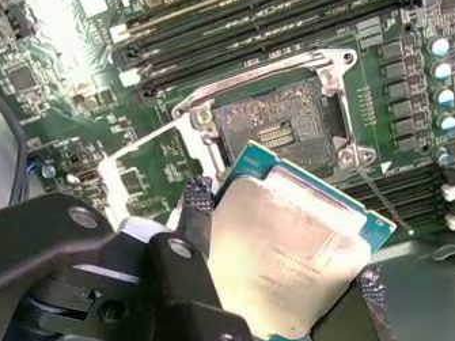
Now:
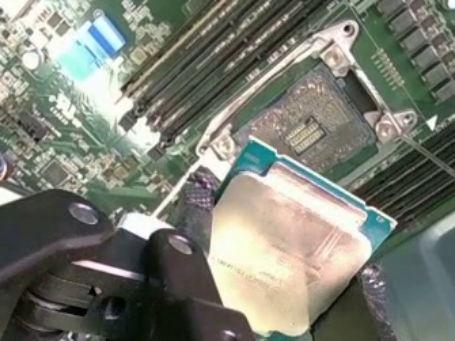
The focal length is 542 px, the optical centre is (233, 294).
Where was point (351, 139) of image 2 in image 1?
[314, 154]
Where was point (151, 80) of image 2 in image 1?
[156, 27]
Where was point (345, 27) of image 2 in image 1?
[346, 55]
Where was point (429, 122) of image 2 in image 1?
[383, 166]
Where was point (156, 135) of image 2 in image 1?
[141, 81]
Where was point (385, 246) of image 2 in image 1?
hidden
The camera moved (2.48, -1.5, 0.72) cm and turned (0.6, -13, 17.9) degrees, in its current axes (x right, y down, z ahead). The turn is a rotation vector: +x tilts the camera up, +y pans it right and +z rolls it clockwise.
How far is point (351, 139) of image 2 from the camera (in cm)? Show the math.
In image 1: (314, 154)
Lens distortion: small
Without the rotation = (314, 154) rotated by (-0.6, 13, -17.9) degrees = (394, 114)
Disparity in x = 394 - 351 = 43 px
Pixels from centre = 394 - 233 = 161 px
Depth = (focal length × move right - pixels from centre × move ahead) / disparity = (542 × 2.48 - 161 × 0.72) / 43 = (1344.16 - 115.92) / 43 = 1228.24 / 43 = 28.6 cm
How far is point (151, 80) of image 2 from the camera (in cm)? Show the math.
In image 1: (156, 27)
Lens distortion: small
Without the rotation = (156, 27) rotated by (-0.6, 13, -17.9) degrees = (202, 57)
Disparity in x = 202 - 151 = 51 px
Pixels from centre = 202 - 233 = -31 px
Depth = (focal length × move right - pixels from centre × move ahead) / disparity = (542 × 2.48 - (-31) × 0.72) / 51 = (1344.16 - (-22.32)) / 51 = 1366.48 / 51 = 26.8 cm
